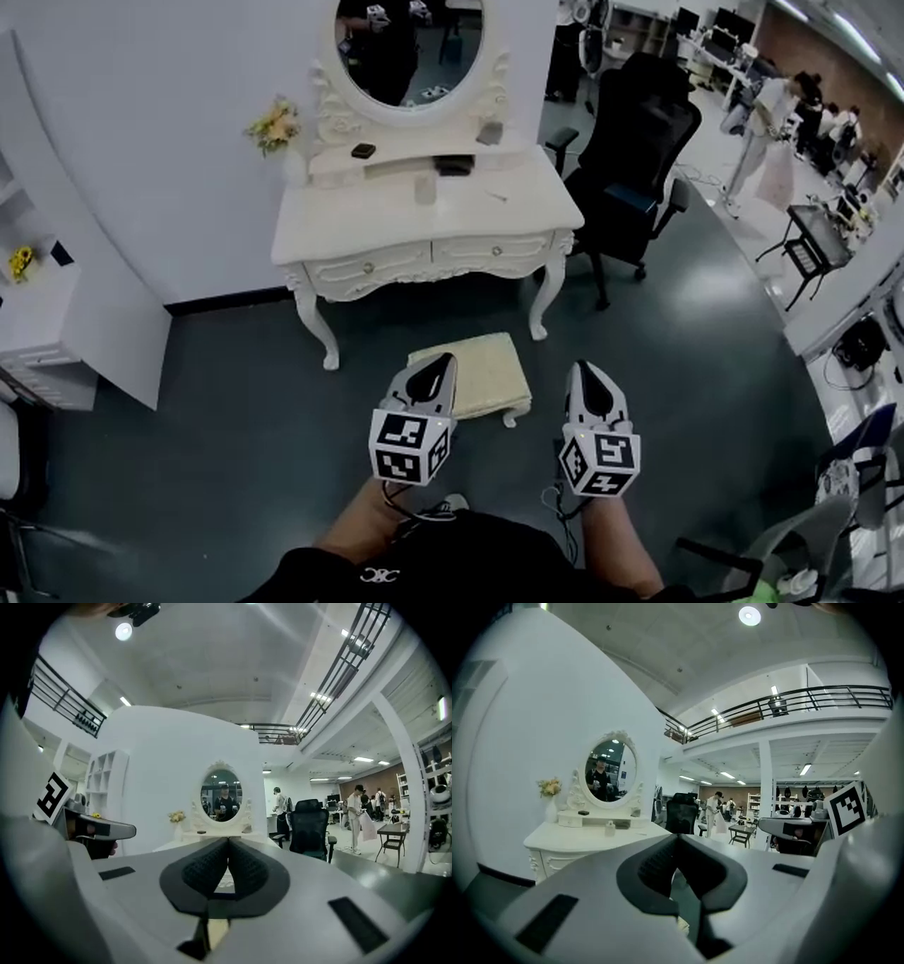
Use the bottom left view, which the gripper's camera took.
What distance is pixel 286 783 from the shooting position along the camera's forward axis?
408.9cm

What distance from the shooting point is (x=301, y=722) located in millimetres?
3226

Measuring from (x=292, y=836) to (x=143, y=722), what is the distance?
3.17m

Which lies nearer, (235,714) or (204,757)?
(204,757)

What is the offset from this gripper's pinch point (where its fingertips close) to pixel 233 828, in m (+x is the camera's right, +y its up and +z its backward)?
(0.074, -0.404, -0.957)

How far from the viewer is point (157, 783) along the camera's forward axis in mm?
1256

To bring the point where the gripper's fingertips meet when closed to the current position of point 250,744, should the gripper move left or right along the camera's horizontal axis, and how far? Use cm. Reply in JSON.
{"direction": "right", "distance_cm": 31.3}

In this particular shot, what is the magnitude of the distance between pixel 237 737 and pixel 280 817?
2.79m

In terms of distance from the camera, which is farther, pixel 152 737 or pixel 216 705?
pixel 216 705

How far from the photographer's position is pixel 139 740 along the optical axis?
145.9cm

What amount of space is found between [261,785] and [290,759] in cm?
285.0

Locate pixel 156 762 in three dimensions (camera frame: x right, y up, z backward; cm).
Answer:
(-97.3, 30.3, -132.5)

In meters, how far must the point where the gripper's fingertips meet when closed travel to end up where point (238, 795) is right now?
1.07

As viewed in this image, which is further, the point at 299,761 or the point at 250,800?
the point at 299,761

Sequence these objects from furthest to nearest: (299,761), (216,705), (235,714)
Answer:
1. (235,714)
2. (216,705)
3. (299,761)

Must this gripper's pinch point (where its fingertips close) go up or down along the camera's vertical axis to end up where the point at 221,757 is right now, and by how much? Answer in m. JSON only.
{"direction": "up", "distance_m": 0.374}

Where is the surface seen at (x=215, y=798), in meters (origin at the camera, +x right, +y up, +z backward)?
(-0.126, -0.161, -1.191)

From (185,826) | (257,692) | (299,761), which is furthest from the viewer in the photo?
(257,692)

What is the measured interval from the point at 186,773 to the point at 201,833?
2.348ft

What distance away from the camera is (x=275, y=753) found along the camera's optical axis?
306.3 centimetres

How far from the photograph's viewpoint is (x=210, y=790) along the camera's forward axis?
121.2 cm

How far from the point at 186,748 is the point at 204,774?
46.5cm

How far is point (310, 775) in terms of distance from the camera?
4.30 m

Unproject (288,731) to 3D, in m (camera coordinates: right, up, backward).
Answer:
(2.233, 1.946, -3.345)

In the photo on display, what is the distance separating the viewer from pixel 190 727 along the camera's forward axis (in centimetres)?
141.2

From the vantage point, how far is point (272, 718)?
5.34 meters

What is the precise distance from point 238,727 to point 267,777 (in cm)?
319.9
